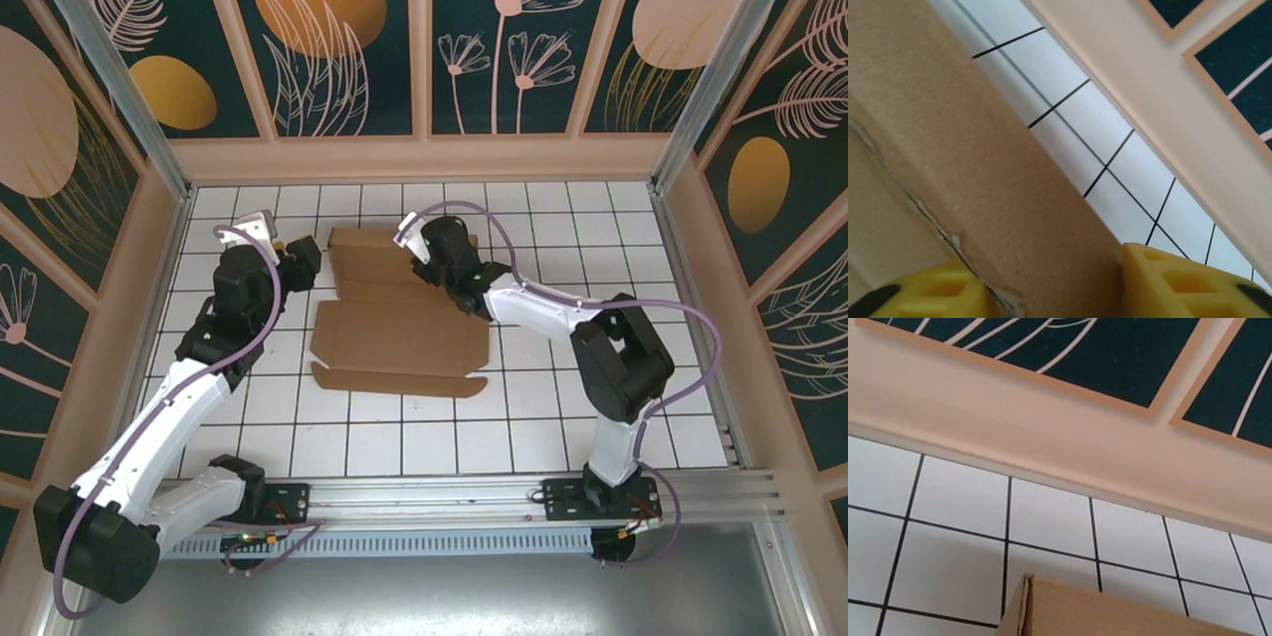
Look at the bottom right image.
(1) What's the distance to the spot at column 1240, row 409 from the camera position? A rough figure will do. Reply in plain English.
Solution: The distance between the lens and the spot at column 1240, row 409 is 22 inches.
(2) What's the distance to the spot at column 1148, row 390 from the camera position? A rough figure will do. Reply in plain English.
Solution: The distance between the lens and the spot at column 1148, row 390 is 22 inches.
(3) What's the distance to the spot at column 1093, row 544 from the camera position? A rough figure will do. Reply in plain English.
Solution: The distance between the lens and the spot at column 1093, row 544 is 21 inches.
(4) What's the distance to the spot at column 870, row 527 from the camera position? A rough figure will do. Reply in plain English.
Solution: The distance between the lens and the spot at column 870, row 527 is 17 inches.
(5) What's the distance to the spot at column 1093, row 344 from the camera position? A rough figure will do. Reply in plain English.
Solution: The distance between the lens and the spot at column 1093, row 344 is 20 inches.
(6) What's the distance to the spot at column 1028, row 364 from the camera position? A rough figure will do. Reply in plain English.
Solution: The distance between the lens and the spot at column 1028, row 364 is 21 inches.
(7) Judging from the image, how far is the spot at column 1151, row 398 from the spot at column 1093, row 544? A rough figure will do. Reply in plain English.
Solution: As the crow flies, the spot at column 1151, row 398 to the spot at column 1093, row 544 is 7 inches.
